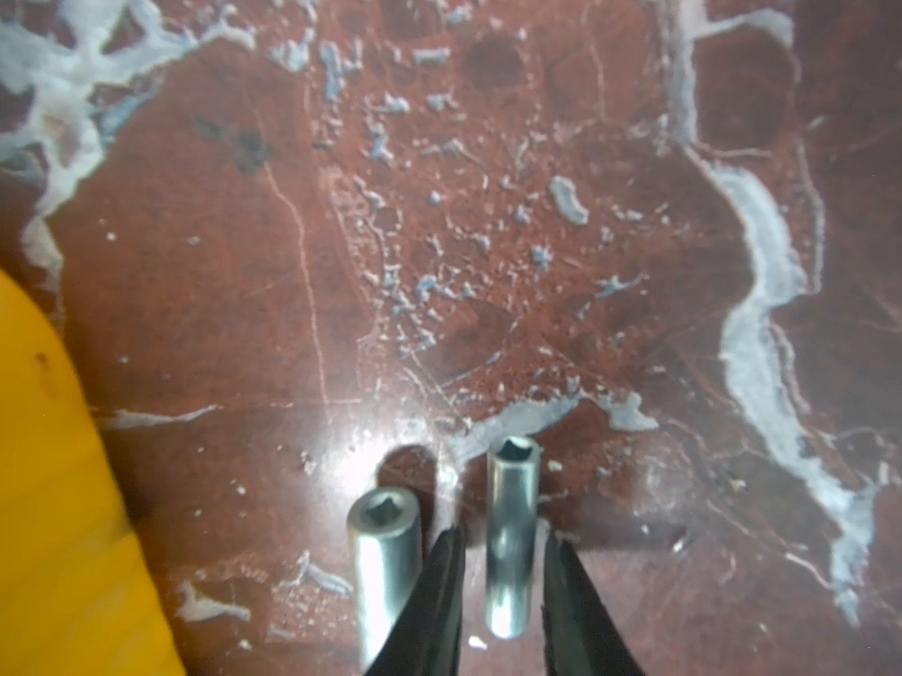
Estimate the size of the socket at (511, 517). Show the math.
Actual size ≈ 4.8 cm
Edge pixels: (506, 640), (515, 436)
Apparent size = √((515 - 506)² + (640 - 436)²) = 204 px
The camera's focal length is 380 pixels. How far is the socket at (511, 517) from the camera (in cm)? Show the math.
Depth = focal length × actual size / apparent size = 380 × 4.8 / 204 = 8.9 cm
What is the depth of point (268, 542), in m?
0.109
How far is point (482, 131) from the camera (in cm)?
7.6
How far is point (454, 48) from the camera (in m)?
0.073
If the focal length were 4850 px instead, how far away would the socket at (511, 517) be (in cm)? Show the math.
Depth = focal length × actual size / apparent size = 4850 × 4.8 / 204 = 114.1 cm
